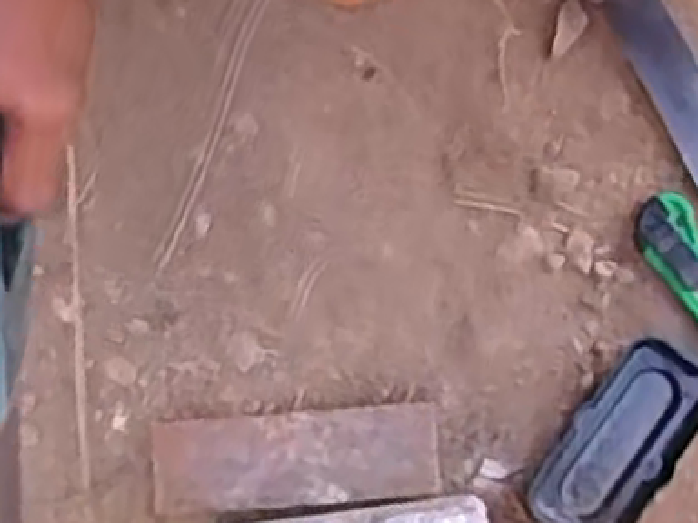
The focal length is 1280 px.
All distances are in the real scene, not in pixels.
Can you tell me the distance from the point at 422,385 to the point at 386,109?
5.77 inches

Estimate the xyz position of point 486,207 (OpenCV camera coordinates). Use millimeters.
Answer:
(73, -28, 673)

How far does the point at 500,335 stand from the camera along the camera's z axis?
0.664 metres

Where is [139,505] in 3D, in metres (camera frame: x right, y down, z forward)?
(-0.105, 0.122, 0.665)

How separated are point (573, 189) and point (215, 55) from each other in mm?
204

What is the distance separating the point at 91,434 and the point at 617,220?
29.1cm

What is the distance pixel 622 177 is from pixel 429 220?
10.4 centimetres

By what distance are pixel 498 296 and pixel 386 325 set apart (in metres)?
0.061

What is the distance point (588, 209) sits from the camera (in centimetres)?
66.4

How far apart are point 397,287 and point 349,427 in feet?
0.267

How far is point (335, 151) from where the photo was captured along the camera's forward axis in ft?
2.201

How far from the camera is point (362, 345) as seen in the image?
2.212 ft

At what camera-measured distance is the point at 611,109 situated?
2.183 ft

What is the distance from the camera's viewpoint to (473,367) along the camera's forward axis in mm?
664

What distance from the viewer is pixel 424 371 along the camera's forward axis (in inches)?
26.17

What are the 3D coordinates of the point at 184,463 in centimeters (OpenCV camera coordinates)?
(-8.0, 9.8, 64.1)

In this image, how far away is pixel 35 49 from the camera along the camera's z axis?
372 millimetres

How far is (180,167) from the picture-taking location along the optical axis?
2.245 feet
